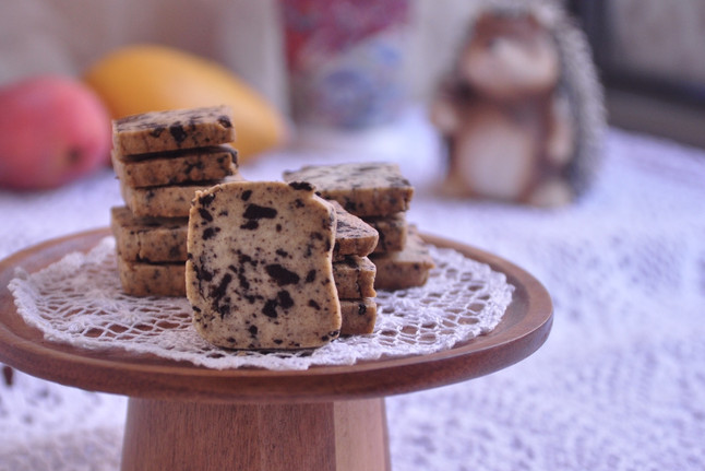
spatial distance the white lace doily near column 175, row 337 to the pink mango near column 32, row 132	36 cm
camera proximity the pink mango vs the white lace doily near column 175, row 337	the white lace doily
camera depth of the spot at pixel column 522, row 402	66 cm
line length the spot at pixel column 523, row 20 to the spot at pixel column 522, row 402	27 cm
